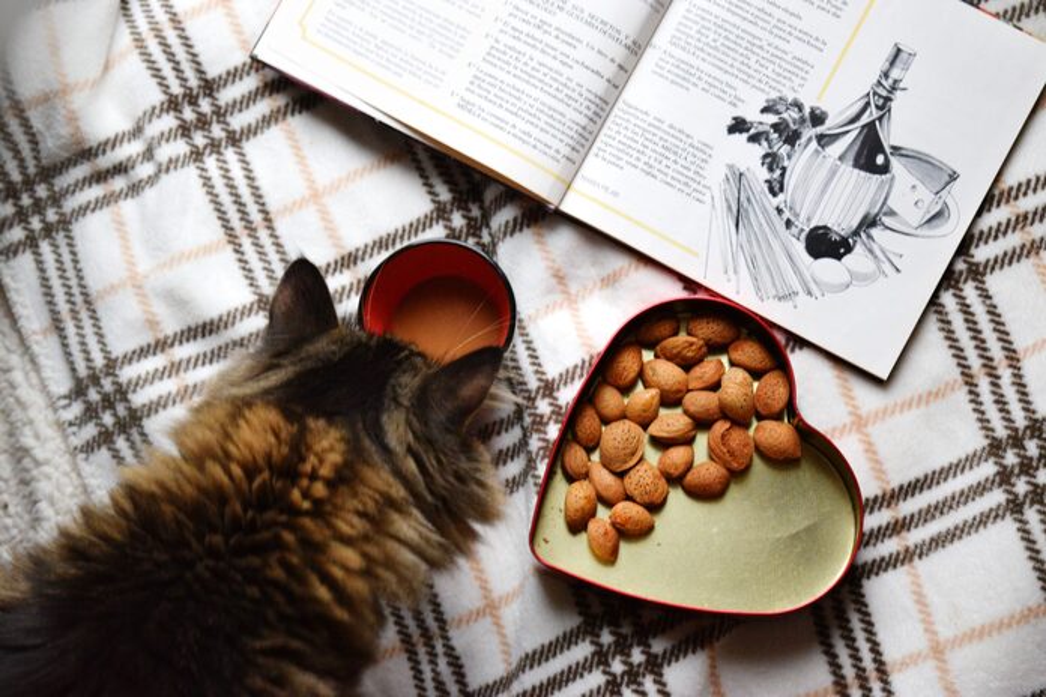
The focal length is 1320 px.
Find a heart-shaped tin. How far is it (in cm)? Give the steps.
Position in the image: (729, 529)
Edge pixels: (540, 496), (861, 526)
Apparent span = √((861 − 540)² + (526 − 496)²) = 322 px
Actual span ≈ 18.0 cm
Distance = focal length × actual span / apparent span = 1320 × 18.0 / 322 = 73.8 cm
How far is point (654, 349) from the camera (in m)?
0.757
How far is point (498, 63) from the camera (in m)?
0.760
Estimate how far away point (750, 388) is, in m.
0.741
